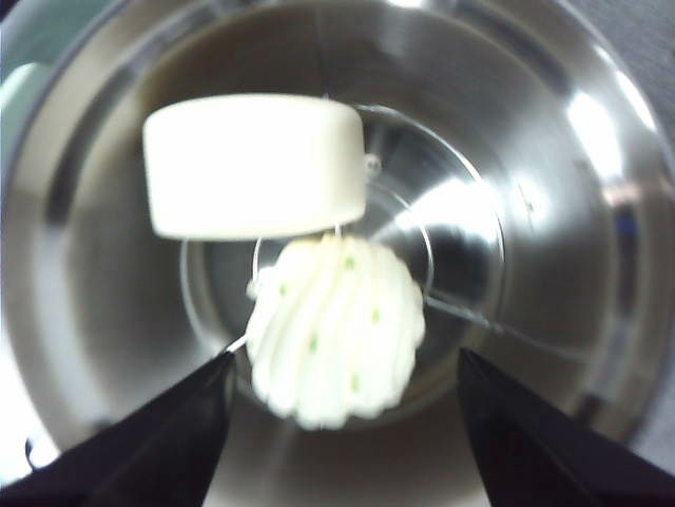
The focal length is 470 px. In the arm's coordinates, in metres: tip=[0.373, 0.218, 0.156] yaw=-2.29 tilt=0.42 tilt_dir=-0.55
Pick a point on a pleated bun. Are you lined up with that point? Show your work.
Pleated bun: pixel (335, 330)
Spot straight below the gripper: (350, 363)
Gap right in the image ~ -0.004 m
Gap up in the image ~ 0.009 m
Image right, in the arm's axes = (cos(yaw), sin(yaw)) = (cos(-2.29), sin(-2.29)) = (-0.659, -0.752)
Image up, in the arm's axes = (-sin(yaw), cos(yaw)) = (0.752, -0.659)
Move = gap right * image right + gap up * image up = -0.004 * (-0.659, -0.752) + 0.009 * (0.752, -0.659) = (0.009, -0.003) m
Target = tip + move = (0.373, 0.218) + (0.009, -0.003) = (0.382, 0.215) m
Length of the move = sqrt(0.009**2 + (-0.003)**2) = 0.009 m
Lined up (within 0.02 m)? 0.009 < 0.02, so yes
